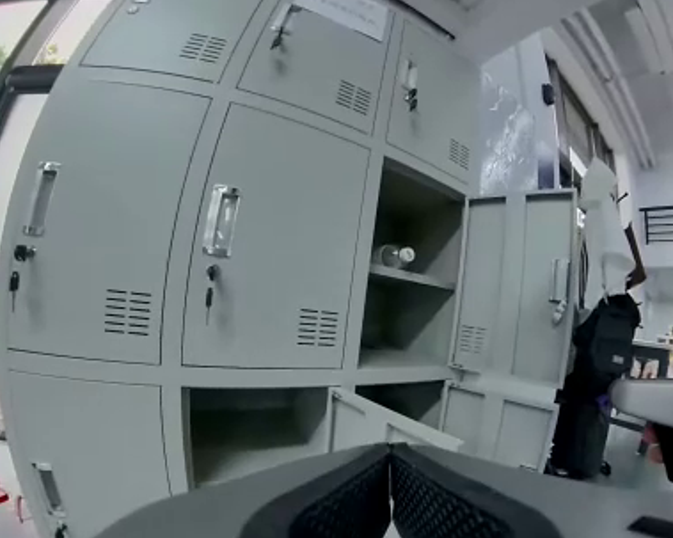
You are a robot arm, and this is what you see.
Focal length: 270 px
Say the depth of the point at 606,428. Answer in cm. Answer in JSON.
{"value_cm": 76.5}
Is the distance from the camera to the point at 265,103 smaller than the distance from the camera to the low open door @ 384,421? Answer in JSON.
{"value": false}
delta depth the point at 583,151 vs the point at 343,332? Answer in cm. Answer in JSON.
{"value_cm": 246.8}
